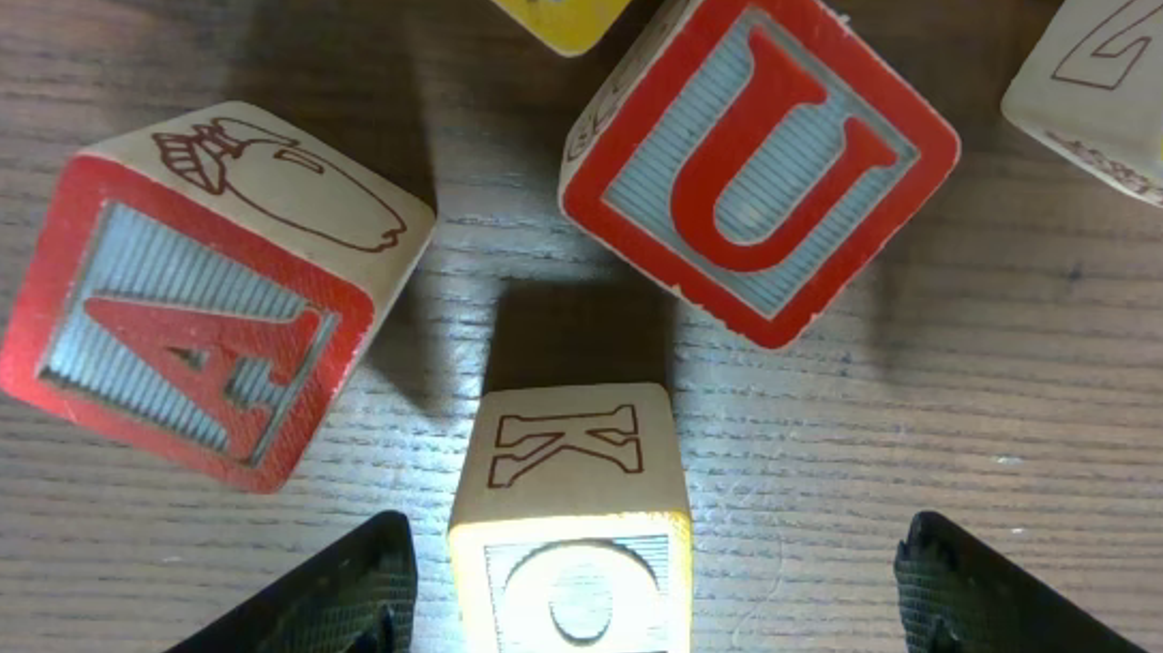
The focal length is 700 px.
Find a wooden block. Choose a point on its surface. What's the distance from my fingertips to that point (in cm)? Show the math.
Where the fingertips would meet: pixel (645, 553), depth ≈ 9.5 cm
Wooden block: pixel (568, 540), depth ≈ 8.5 cm
Ahead = object depth - fingertip depth = 8.5 - 9.5 = -1.0 cm
Right of the fingertips ≈ -0.9 cm
Down from the fingertips ≈ -0.5 cm
Straight-line distance = √(ahead² + right² + down²) = √((-1.0)² + (-0.9)² + (-0.5)²) = 1.4 cm
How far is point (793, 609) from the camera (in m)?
0.14
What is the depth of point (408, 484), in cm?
11.6
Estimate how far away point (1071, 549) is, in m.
0.13
